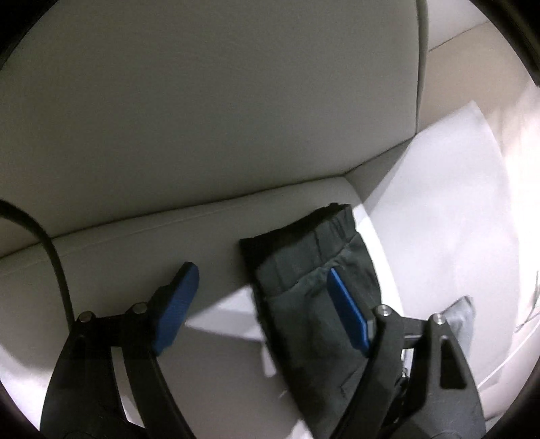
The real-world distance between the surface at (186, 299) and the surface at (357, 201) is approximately 15.1 in.
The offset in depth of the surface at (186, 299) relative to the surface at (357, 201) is -12.0 in.
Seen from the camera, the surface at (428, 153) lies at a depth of 12.8 in.
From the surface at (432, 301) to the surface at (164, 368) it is 21.2 in.
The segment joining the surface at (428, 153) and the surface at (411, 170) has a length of 2.3 in.
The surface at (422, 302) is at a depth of 14.4 in.
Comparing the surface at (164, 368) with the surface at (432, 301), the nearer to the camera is the surface at (164, 368).
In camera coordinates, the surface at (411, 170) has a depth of 13.9 in.
